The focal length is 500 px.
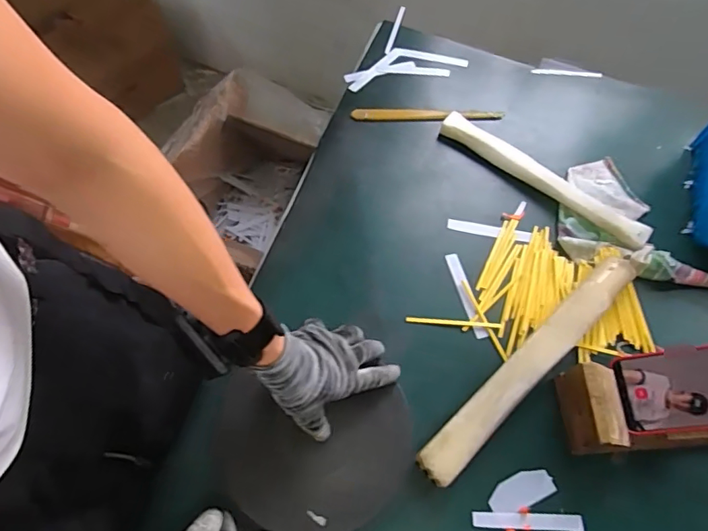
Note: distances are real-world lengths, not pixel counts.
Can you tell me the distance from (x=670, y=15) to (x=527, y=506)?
4.003ft

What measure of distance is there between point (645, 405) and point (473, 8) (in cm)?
116.8

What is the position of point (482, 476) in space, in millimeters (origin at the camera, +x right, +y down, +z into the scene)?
(130, 214, 511)

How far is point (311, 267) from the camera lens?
60.2 centimetres

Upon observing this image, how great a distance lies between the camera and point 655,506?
1.681 feet

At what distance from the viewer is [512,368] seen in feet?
1.752

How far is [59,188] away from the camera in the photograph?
0.283 m

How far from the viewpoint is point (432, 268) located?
0.609 meters

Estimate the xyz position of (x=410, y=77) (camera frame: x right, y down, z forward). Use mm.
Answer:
(84, -280, 748)

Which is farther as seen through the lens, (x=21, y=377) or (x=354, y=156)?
(x=354, y=156)

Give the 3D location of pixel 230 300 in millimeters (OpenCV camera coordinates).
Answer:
(-90, 26, 367)

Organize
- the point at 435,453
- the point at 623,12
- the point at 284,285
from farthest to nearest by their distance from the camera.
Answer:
the point at 623,12, the point at 284,285, the point at 435,453

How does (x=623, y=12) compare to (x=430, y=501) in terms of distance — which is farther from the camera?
(x=623, y=12)

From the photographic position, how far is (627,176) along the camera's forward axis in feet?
2.308

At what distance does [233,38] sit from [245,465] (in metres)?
1.340

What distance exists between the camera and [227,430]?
51.3 centimetres

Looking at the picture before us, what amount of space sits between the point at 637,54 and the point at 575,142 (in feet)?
2.586

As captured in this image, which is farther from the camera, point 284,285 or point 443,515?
point 284,285

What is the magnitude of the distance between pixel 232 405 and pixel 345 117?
16.14 inches

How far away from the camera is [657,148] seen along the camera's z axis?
0.721 meters

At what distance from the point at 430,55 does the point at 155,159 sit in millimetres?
563

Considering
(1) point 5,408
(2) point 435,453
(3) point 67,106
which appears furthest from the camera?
(2) point 435,453

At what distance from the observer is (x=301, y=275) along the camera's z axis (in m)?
0.596
